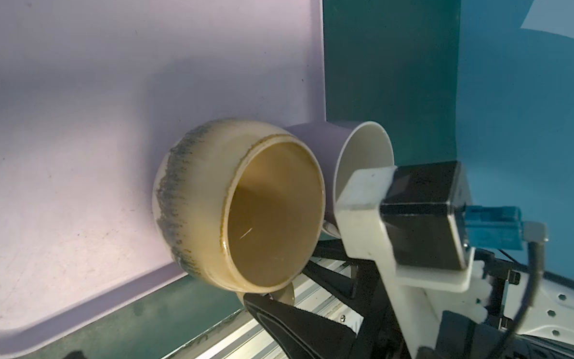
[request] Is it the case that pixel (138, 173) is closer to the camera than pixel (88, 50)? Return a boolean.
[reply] False
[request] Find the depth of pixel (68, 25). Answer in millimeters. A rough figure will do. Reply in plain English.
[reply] The depth of pixel (68, 25) is 163 mm.
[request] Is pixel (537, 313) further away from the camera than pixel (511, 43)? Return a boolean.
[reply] False
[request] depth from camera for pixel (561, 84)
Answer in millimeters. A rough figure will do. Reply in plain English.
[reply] The distance between the lens and pixel (561, 84) is 571 mm.
